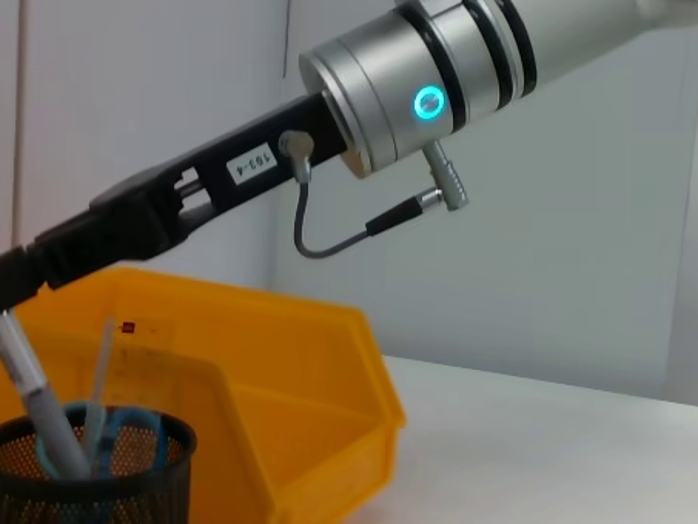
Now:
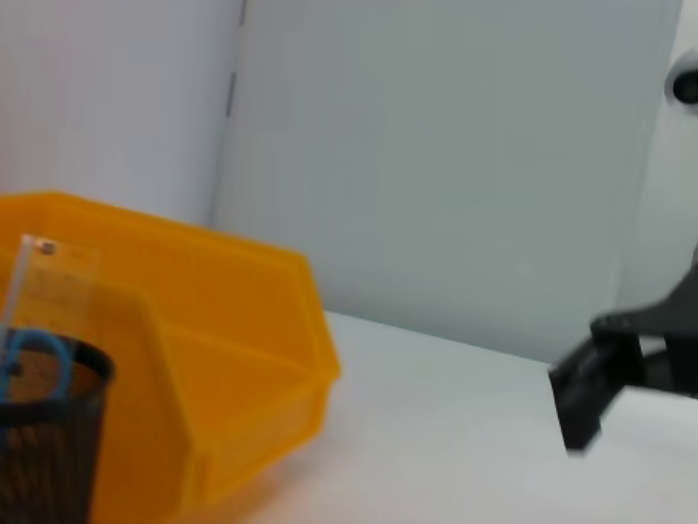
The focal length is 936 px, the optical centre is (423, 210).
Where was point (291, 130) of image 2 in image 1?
[339, 185]
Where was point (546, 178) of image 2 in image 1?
[590, 209]
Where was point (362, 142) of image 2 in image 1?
[408, 190]
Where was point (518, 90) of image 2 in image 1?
[554, 127]
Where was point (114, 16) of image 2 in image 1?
[166, 97]
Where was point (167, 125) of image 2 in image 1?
hidden
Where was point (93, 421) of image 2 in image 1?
[183, 489]
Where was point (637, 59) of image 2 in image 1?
[668, 86]
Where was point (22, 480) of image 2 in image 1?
out of view
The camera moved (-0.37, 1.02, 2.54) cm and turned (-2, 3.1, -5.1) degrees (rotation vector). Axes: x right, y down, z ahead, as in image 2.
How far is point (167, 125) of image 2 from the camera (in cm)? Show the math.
Match in image 1: hidden, so can't triangulate
Depth ≈ 78.7 cm
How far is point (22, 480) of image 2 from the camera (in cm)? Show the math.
Match in image 1: out of view, so can't triangulate
Depth ≈ 31.1 cm
